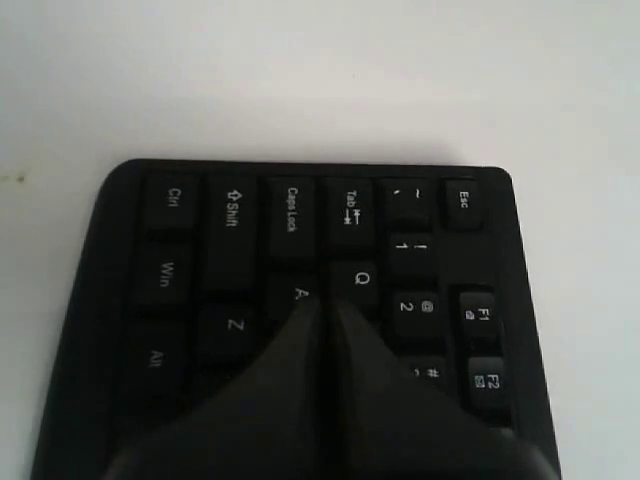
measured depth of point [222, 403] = 69 millimetres
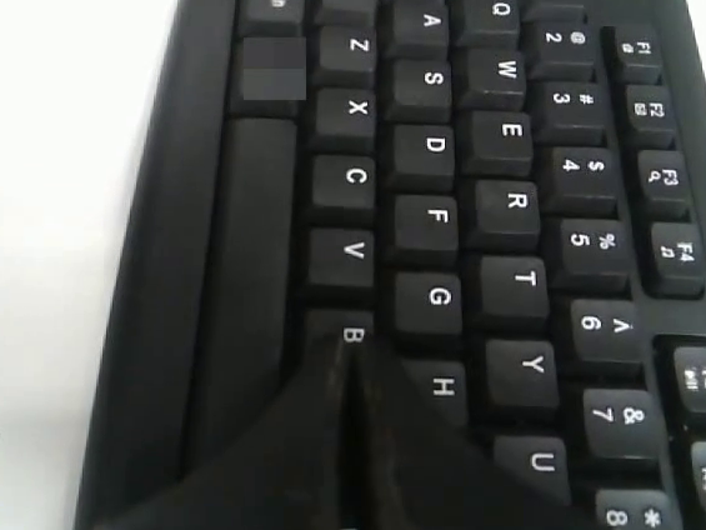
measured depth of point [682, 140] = 156 millimetres
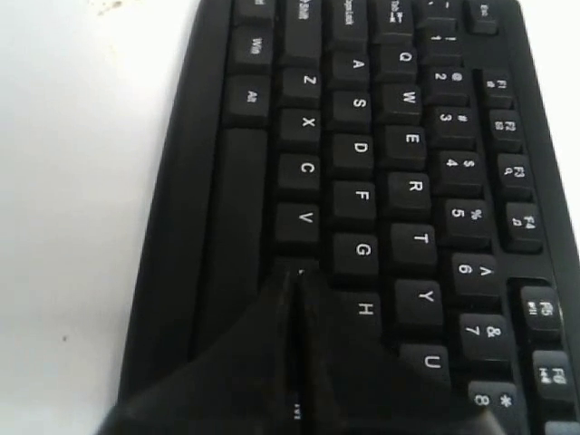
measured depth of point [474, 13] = 190 millimetres
